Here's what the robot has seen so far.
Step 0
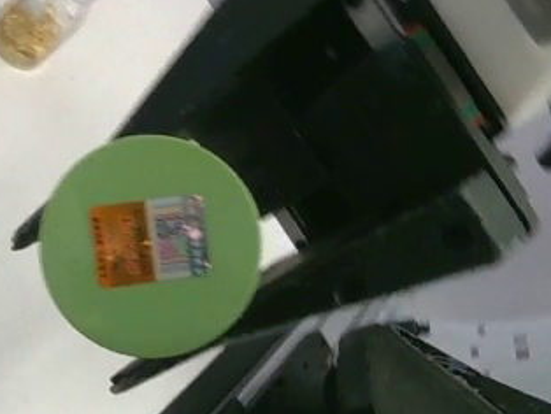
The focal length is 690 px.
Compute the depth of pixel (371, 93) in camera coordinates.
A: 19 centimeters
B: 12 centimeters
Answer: A
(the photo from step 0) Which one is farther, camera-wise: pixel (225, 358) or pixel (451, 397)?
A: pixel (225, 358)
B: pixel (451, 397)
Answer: A
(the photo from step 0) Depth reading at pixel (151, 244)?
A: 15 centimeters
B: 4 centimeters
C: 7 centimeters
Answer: A
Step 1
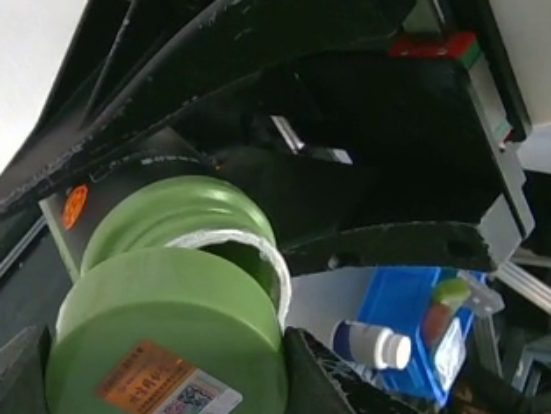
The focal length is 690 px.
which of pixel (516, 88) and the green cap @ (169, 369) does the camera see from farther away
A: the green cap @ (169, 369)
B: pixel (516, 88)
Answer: B
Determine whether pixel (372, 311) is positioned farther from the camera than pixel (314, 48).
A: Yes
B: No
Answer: A
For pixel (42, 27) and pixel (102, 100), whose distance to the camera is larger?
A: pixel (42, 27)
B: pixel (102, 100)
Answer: A
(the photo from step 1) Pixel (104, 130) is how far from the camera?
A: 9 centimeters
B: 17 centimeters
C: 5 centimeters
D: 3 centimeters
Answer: B
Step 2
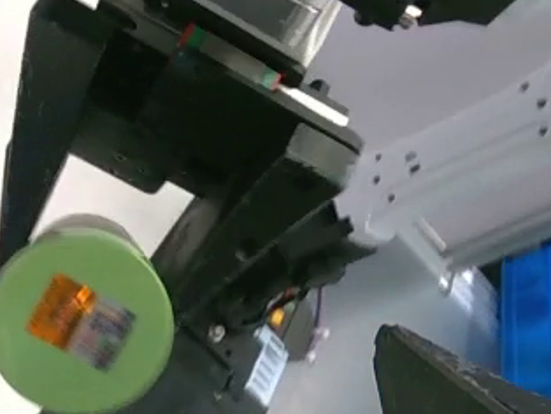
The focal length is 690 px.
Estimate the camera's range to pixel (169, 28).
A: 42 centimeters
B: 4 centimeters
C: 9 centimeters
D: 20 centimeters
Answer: D
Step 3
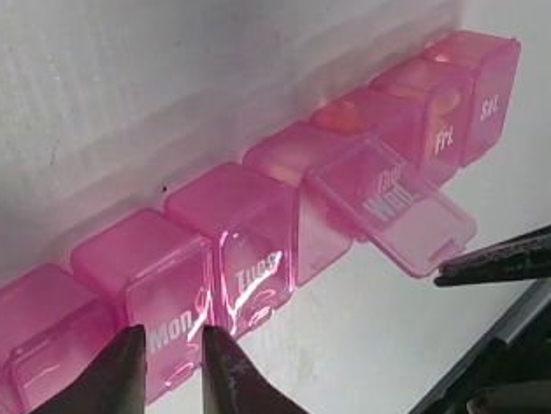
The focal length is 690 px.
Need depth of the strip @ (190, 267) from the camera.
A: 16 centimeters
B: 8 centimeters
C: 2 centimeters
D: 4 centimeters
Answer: A
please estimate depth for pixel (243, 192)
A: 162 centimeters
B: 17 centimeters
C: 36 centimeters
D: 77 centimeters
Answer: B
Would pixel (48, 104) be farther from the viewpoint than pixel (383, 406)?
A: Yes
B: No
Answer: B
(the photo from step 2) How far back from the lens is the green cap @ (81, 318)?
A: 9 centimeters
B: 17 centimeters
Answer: B
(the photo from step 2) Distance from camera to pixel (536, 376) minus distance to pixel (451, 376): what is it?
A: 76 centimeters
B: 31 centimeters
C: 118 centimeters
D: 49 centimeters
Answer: A
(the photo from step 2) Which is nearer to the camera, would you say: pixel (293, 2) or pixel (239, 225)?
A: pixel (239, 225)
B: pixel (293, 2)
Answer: B
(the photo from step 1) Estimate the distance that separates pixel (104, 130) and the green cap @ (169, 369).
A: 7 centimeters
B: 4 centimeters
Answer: A
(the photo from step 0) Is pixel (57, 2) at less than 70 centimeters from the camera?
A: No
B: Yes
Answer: B
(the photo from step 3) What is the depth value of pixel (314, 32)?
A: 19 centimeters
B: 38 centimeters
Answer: A
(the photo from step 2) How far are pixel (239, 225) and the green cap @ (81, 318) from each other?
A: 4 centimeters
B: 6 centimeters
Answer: B
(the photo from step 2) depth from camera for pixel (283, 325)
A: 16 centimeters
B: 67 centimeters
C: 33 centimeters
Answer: B
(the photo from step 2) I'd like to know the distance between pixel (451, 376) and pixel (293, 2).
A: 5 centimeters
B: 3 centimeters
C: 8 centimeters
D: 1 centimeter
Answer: C
